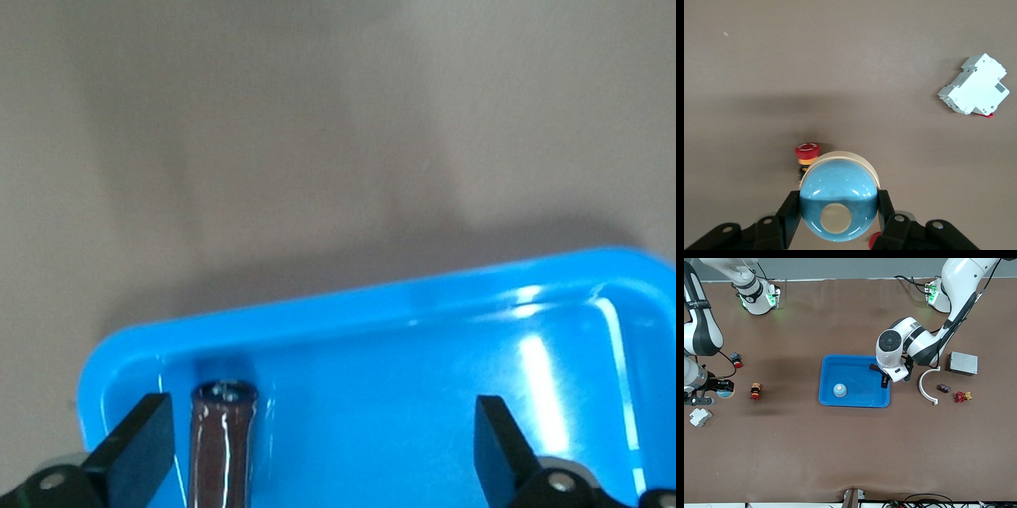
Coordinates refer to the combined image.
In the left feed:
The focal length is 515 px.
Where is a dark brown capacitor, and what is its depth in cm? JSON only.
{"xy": [222, 458], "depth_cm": 22.0}
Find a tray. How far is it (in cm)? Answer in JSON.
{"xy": [563, 344], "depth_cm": 22.3}
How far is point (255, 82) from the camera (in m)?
0.235
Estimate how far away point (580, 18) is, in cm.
21.5
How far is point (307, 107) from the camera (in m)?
0.233
